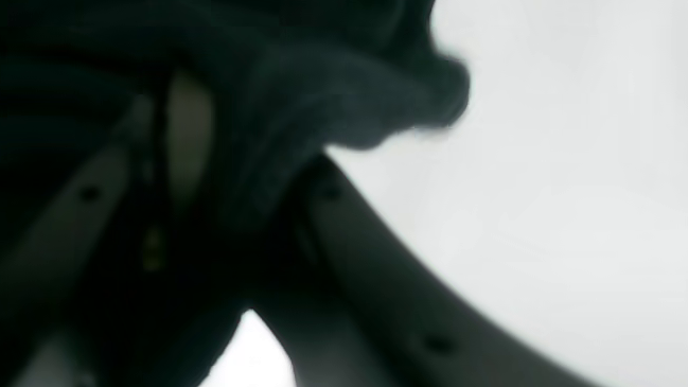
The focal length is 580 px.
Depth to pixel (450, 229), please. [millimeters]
Roughly 239 millimeters from the viewpoint.

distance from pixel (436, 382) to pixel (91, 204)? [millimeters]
Somewhere around 52 millimeters.

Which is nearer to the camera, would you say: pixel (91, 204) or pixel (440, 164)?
Pixel (91, 204) is closer to the camera.

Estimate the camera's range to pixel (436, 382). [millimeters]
Around 59 millimeters.

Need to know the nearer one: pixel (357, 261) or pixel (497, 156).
Pixel (357, 261), by the look of it.

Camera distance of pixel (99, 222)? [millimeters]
About 76 millimeters from the camera.

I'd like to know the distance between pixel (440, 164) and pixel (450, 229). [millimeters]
25 millimeters or so.

